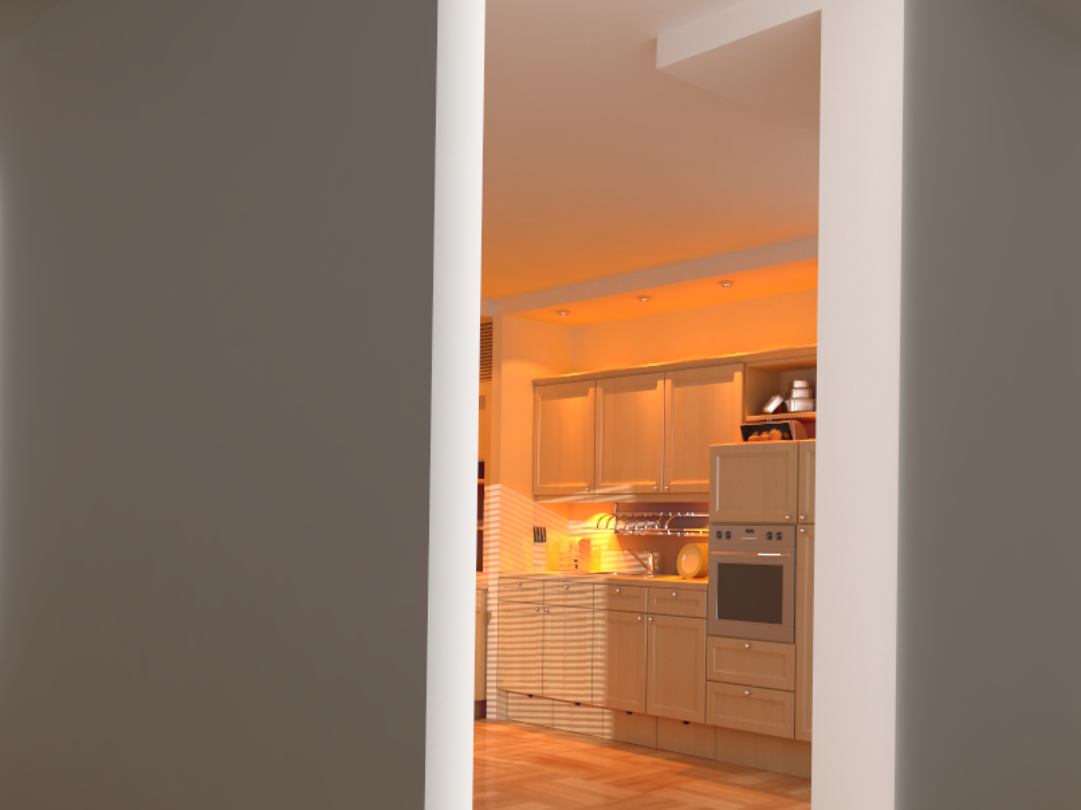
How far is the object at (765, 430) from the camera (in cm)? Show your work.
Endpoints: (740, 431), (805, 430)
Physical size ≈ 35.0 cm
Apparent size = √((805 - 740)² + (431 - 430)²) = 65 px
Focal length ≈ 1190 px
Distance = focal length × physical size / apparent size = 1190 × 35.0 / 65 = 640.8 cm
